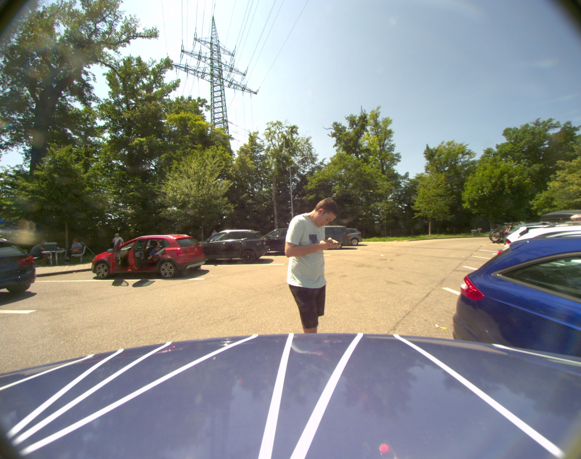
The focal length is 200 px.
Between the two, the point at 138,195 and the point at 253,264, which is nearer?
the point at 253,264

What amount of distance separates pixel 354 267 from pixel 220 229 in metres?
16.9

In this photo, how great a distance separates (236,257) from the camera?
9.48m

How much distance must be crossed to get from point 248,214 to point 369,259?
19386 mm

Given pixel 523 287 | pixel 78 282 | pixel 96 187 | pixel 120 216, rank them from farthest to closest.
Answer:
pixel 120 216
pixel 96 187
pixel 78 282
pixel 523 287

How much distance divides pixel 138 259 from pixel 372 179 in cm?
2948

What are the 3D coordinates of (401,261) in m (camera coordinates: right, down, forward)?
(5.14, 1.39, 9.51)

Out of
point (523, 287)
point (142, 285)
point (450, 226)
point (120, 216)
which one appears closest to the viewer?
point (523, 287)

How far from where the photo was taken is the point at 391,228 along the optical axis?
3333cm

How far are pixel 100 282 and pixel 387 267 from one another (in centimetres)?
1068

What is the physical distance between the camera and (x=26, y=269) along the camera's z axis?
17.7ft

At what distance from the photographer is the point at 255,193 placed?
2472 centimetres

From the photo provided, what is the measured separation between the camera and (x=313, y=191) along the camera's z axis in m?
26.3

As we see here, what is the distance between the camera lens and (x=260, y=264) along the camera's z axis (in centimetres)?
998

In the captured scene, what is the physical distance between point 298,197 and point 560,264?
26.8 metres

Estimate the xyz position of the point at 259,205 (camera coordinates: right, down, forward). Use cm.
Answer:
(-355, -295, 2274)

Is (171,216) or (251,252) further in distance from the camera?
(171,216)

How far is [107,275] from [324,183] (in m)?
28.7

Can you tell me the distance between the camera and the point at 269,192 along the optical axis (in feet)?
92.8

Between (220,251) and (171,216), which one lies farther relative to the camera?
(171,216)

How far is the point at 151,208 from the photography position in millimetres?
20603

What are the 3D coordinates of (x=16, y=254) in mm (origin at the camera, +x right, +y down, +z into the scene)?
(-7274, 602, 5390)

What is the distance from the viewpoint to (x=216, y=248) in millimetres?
9584
